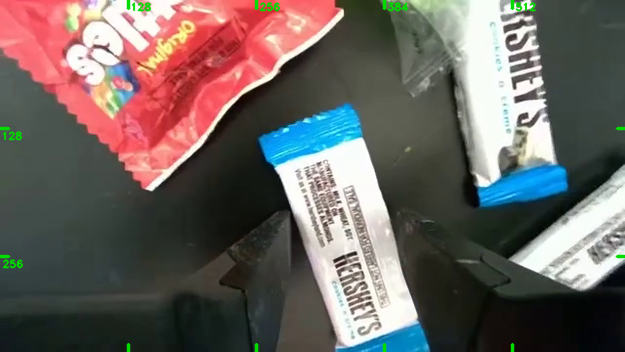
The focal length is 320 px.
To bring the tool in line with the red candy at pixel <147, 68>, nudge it left.
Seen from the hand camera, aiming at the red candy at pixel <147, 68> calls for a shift up.
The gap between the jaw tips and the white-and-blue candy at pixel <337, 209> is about 9 mm.
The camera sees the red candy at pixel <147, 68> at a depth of 92 mm.
